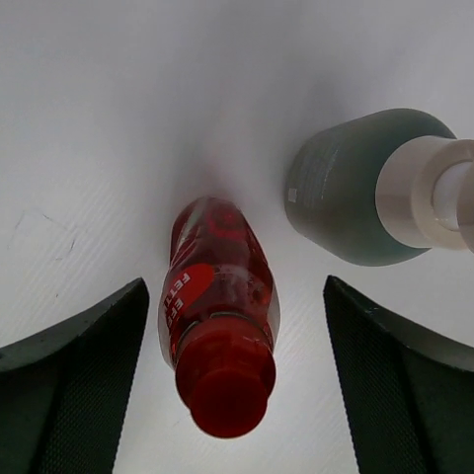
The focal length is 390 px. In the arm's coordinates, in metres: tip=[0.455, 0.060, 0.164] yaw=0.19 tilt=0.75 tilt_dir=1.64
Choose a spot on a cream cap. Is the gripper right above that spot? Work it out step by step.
Cream cap: at (411, 192)
Going straight down, the gripper lands at: (234, 286)
Offset right in the image ≈ 0.065 m
Offset up in the image ≈ 0.035 m
Image right, in the arm's axes = (cos(yaw), sin(yaw)) = (cos(0.19), sin(0.19)) = (0.982, 0.189)
Image up, in the arm's axes = (-sin(yaw), cos(yaw)) = (-0.189, 0.982)
Move = offset right × image right + offset up × image up = 0.065 × (0.982, 0.189) + 0.035 × (-0.189, 0.982) = (0.057, 0.047) m
Target = tip + move = (0.455, 0.060) + (0.057, 0.047) = (0.512, 0.107) m
Distance to move = √(0.057² + 0.047²) = 0.074 m
Lined up (within 0.02 m)? 0.074 ≥ 0.02, so no
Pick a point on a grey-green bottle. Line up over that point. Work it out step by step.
Grey-green bottle: at (347, 193)
Going straight down, the gripper lands at: (234, 286)
Offset right in the image ≈ 0.056 m
Offset up in the image ≈ 0.034 m
Image right, in the arm's axes = (cos(yaw), sin(yaw)) = (cos(0.19), sin(0.19)) = (0.982, 0.189)
Image up, in the arm's axes = (-sin(yaw), cos(yaw)) = (-0.189, 0.982)
Move = offset right × image right + offset up × image up = 0.056 × (0.982, 0.189) + 0.034 × (-0.189, 0.982) = (0.049, 0.044) m
Target = tip + move = (0.455, 0.060) + (0.049, 0.044) = (0.504, 0.104) m
Distance to move = √(0.049² + 0.044²) = 0.066 m
Lined up before moving (within 0.02 m)? 0.066 ≥ 0.02, so no
